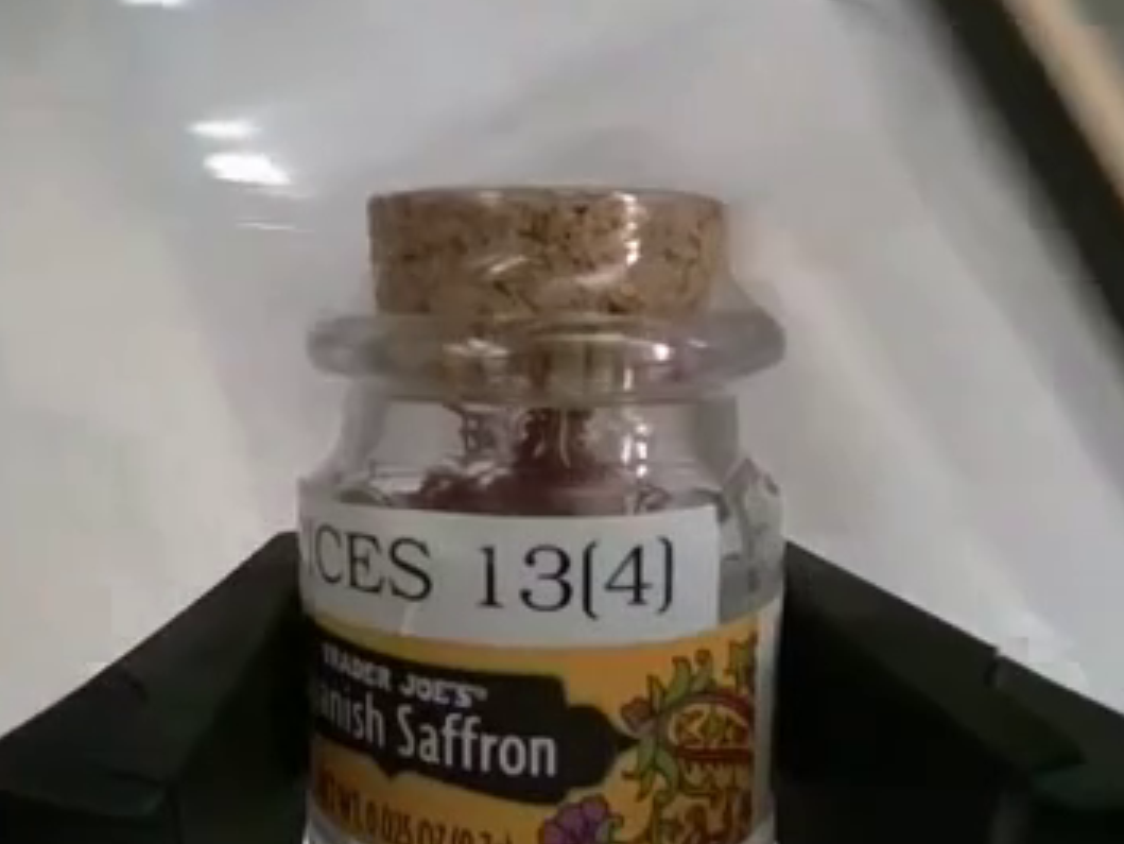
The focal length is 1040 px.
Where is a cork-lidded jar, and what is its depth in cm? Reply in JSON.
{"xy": [539, 536], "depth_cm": 7.9}
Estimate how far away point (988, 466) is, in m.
0.335
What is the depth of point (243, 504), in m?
0.369
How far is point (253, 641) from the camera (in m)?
0.078
